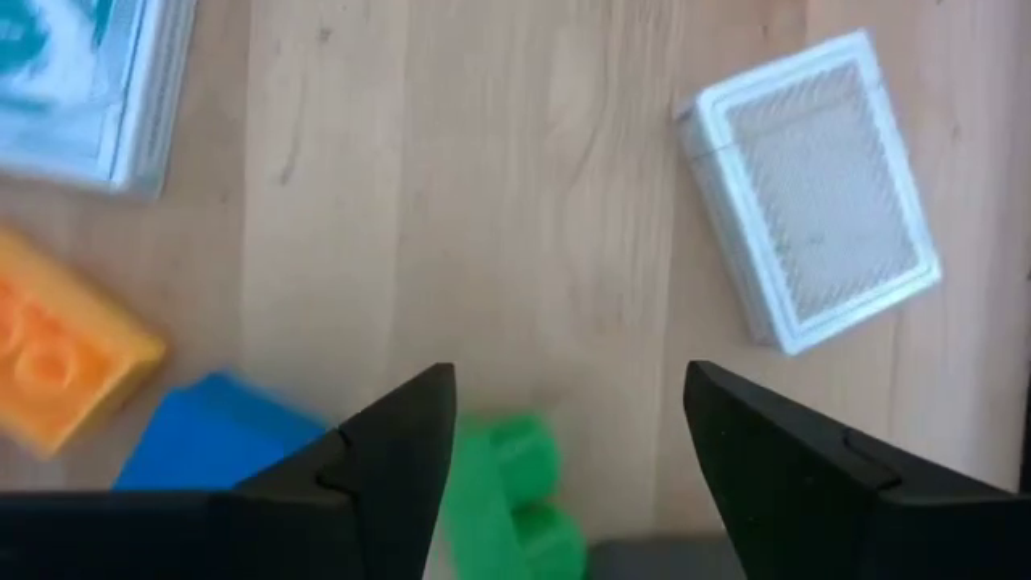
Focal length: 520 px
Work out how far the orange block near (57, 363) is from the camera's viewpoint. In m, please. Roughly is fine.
0.13m
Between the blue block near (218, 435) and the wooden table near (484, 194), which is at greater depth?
the wooden table
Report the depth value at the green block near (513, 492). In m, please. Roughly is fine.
0.15m
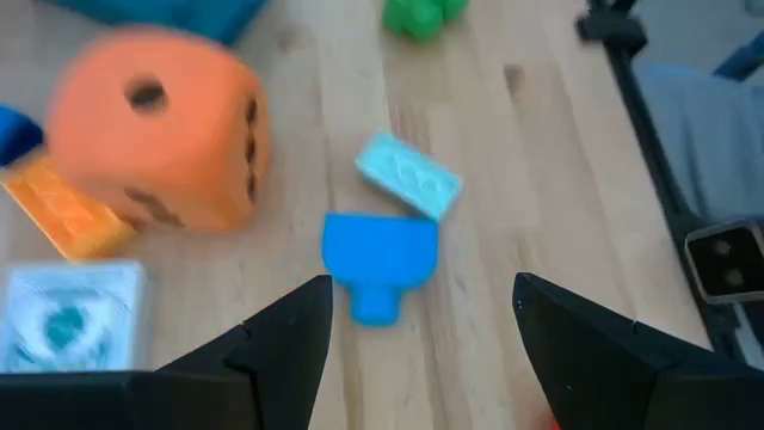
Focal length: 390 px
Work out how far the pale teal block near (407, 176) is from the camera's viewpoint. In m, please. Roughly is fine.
0.25m
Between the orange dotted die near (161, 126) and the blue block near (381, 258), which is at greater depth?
the blue block
